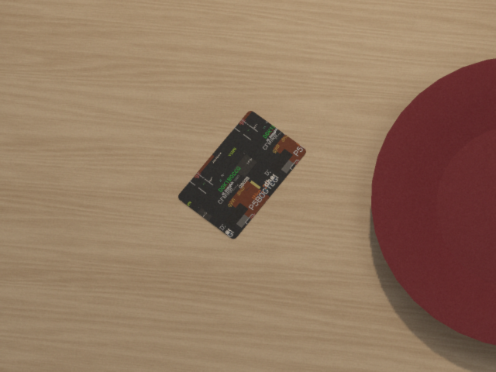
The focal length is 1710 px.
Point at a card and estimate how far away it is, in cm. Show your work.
Location: (242, 174)
Edges: (205, 218), (278, 129)
Span in the image = sqrt((278 - 205)**2 + (218 - 129)**2) = 115 px
Actual span ~ 8.5 cm
Depth = focal length * actual span / span in the image = 1710 * 8.5 / 115 = 126.4 cm
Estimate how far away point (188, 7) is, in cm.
129.0
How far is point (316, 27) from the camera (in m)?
1.277
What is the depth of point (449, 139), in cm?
123.2
